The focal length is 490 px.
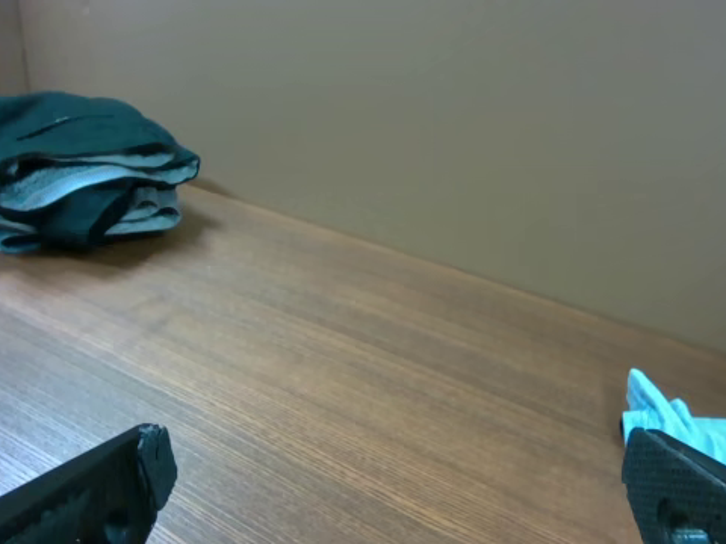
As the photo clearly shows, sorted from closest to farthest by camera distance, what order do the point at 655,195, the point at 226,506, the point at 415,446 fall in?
the point at 226,506
the point at 415,446
the point at 655,195

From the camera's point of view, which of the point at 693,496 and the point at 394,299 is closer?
the point at 693,496

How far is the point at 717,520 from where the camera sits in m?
0.066

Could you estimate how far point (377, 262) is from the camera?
633 millimetres

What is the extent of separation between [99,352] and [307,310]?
186mm

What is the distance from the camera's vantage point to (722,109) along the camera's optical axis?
1.473ft

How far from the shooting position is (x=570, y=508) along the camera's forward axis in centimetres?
31.6

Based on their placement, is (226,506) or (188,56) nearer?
(226,506)

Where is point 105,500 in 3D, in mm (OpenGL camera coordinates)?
(-40, -35, -78)

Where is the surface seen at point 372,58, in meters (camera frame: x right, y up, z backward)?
(0.013, 0.261, -0.598)

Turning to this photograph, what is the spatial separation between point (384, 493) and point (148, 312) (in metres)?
0.284

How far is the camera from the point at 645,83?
0.472 metres

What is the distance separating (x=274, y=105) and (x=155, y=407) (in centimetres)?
46.4

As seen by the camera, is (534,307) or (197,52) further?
(197,52)

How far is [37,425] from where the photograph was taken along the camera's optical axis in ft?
1.097

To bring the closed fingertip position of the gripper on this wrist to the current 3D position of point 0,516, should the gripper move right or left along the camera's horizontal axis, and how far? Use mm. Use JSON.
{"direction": "left", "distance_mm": 50}

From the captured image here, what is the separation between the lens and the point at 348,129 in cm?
64.7

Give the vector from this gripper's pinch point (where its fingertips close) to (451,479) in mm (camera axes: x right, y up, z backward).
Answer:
(53, -106, -234)

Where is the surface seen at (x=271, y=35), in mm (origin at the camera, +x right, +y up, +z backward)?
(-119, 311, -652)

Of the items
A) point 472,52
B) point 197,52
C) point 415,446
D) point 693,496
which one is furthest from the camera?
point 197,52

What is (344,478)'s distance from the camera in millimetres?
321

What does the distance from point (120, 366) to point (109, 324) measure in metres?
0.066

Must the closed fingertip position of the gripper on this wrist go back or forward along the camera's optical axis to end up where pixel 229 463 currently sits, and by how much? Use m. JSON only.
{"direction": "forward", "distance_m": 0.228}

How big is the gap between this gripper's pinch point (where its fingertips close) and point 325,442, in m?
0.268

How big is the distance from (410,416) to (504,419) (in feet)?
0.254

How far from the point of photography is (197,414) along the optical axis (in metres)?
0.359

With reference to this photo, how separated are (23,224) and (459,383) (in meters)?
0.453
